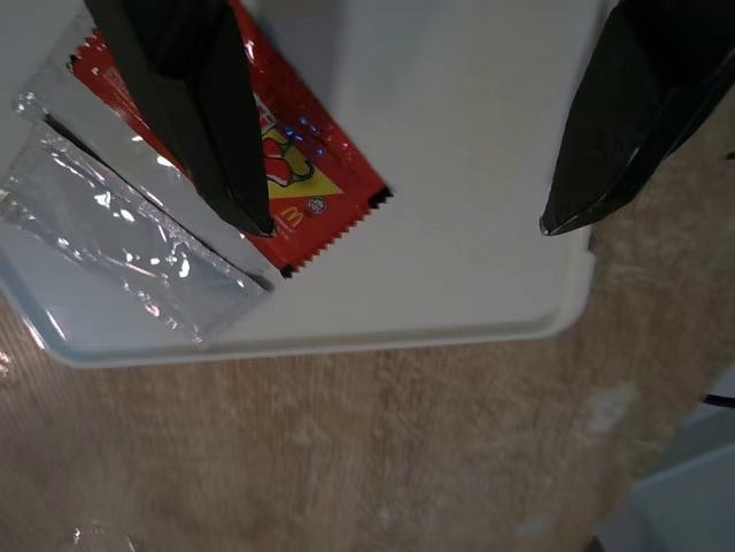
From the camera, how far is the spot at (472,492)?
The camera sees the spot at (472,492) at a depth of 252 millimetres.
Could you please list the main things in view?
Red sachet, clear plastic packaging, white tray or lid, wooden surface, black gripper fingers
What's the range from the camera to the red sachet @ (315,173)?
The z-distance from the camera to the red sachet @ (315,173) is 135 millimetres.
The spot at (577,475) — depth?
The distance from the camera to the spot at (577,475) is 243 millimetres.
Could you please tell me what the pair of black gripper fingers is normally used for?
Grasping and picking up objects
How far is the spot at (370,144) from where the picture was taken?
The spot at (370,144) appears at a camera distance of 130 millimetres.
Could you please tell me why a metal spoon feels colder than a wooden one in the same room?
Metal conducts heat away from your hand faster than wood does.
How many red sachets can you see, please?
There is one red sachet.
